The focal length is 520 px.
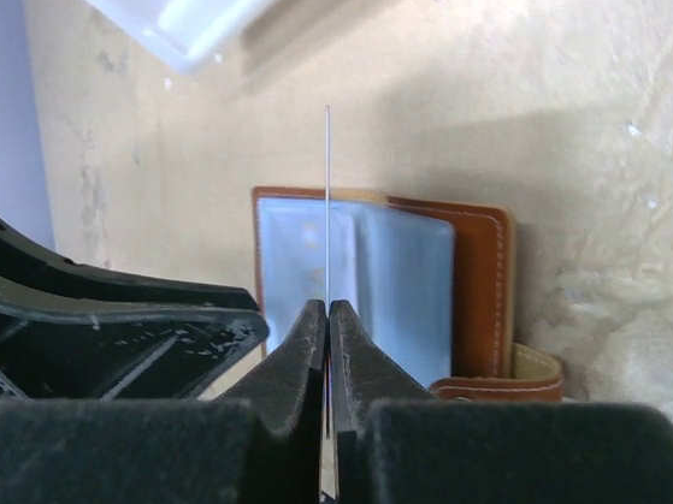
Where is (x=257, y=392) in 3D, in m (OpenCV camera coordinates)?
(-0.012, 0.022, 0.082)

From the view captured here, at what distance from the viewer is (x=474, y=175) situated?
0.174 m

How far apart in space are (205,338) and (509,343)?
4.38 inches

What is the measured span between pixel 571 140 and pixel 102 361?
0.171 meters

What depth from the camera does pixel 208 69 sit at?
30.0 centimetres

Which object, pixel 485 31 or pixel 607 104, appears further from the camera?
pixel 485 31

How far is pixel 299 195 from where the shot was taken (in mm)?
241

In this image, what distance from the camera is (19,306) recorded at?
166mm

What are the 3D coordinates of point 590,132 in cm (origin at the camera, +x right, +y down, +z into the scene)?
(7.0, -3.3, 14.3)

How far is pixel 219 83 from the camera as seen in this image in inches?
11.52

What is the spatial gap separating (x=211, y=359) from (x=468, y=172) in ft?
0.390

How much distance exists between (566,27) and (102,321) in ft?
0.570

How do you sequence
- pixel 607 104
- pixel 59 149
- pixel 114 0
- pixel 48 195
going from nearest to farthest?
1. pixel 607 104
2. pixel 114 0
3. pixel 59 149
4. pixel 48 195

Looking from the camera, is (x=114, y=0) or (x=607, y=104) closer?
(x=607, y=104)

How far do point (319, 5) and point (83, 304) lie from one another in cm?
15.2

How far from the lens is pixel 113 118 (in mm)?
435

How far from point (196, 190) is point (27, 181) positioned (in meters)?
0.482

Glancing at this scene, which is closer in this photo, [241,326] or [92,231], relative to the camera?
[241,326]

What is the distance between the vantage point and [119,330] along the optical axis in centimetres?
18.6

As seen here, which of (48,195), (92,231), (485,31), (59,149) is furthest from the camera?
(48,195)

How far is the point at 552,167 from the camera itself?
15.3 cm

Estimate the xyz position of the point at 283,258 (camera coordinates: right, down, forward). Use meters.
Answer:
(-0.025, 0.003, 0.250)

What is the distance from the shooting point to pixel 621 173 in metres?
0.139
